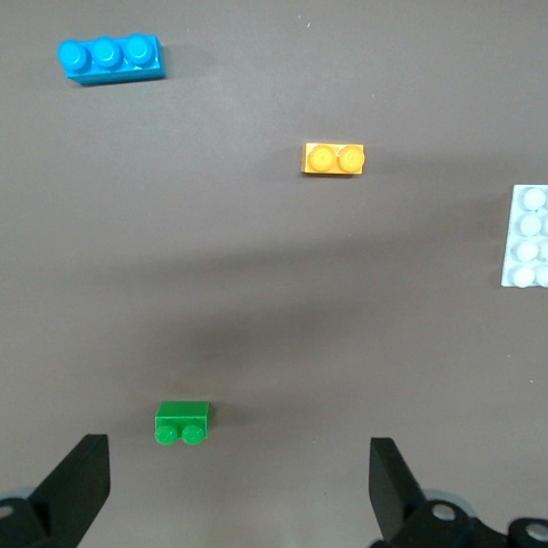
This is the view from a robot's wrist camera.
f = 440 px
| the yellow block at (328, 159) vertical displacement from end effector boresight, wrist camera | up 6.3 inches |
| L/R offset from the fingertips to the yellow block at (328, 159) | right 2.8 inches |
| left or right from the jaws to the green brick at (180, 419) | left |
| gap fingertips the blue three-stud brick at (104, 59) | 15.6 inches |
| tool tip to the green brick at (180, 419) along axis | 14.5 inches |
